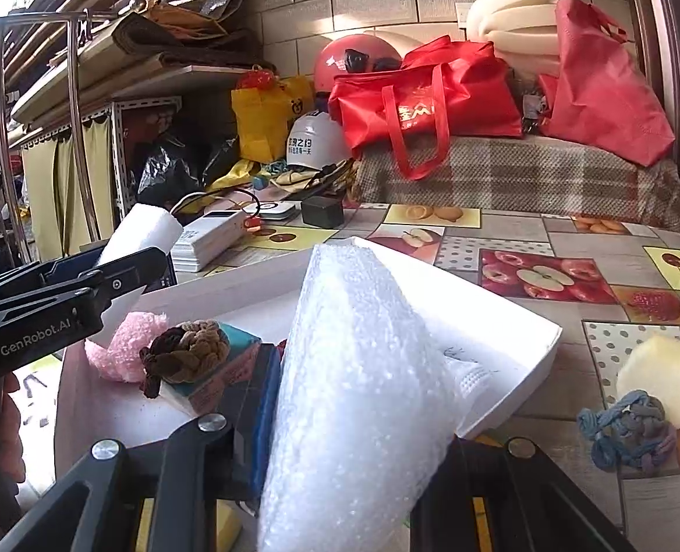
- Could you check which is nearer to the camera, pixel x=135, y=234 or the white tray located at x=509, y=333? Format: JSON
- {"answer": "pixel x=135, y=234"}
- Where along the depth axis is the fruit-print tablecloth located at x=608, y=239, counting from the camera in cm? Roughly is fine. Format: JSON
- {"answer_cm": 42}
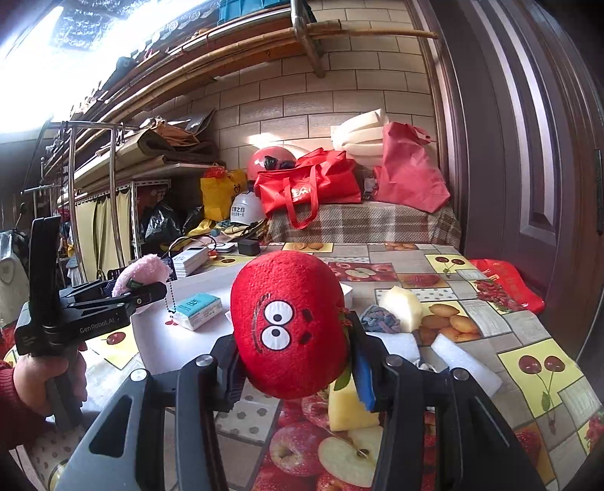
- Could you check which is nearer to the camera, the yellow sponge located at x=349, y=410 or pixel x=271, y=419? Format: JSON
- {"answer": "yellow sponge located at x=349, y=410"}
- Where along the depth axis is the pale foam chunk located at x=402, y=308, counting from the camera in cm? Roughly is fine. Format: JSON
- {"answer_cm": 28}
